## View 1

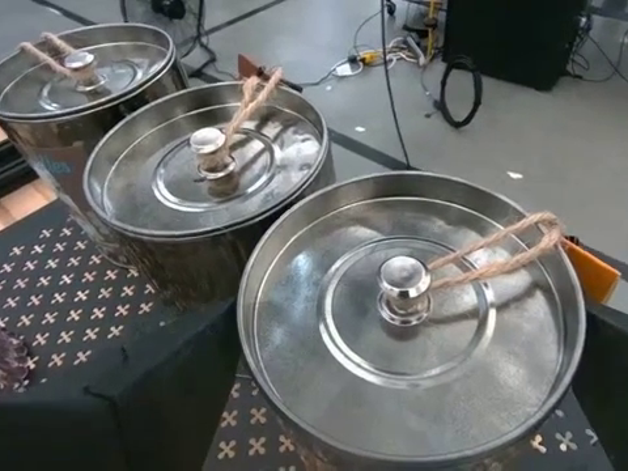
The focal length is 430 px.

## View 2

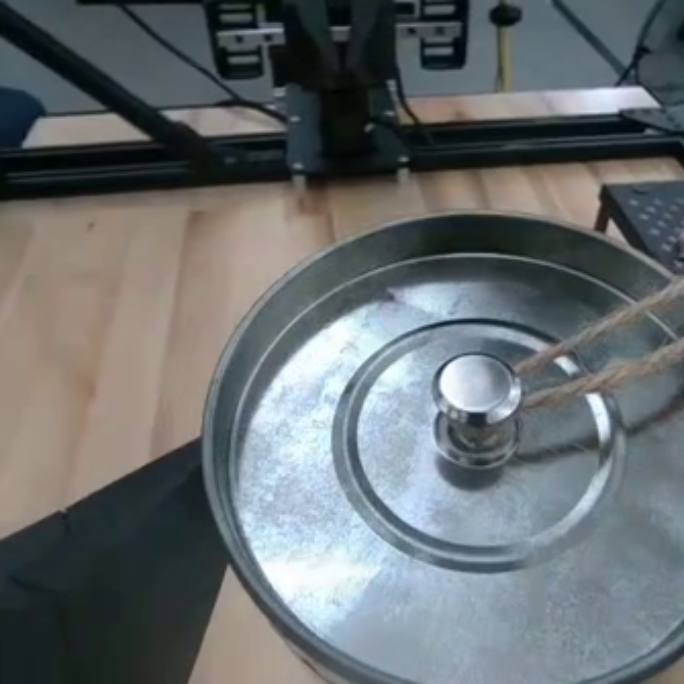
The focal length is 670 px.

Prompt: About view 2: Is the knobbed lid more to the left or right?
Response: right

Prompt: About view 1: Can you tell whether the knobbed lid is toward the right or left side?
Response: left

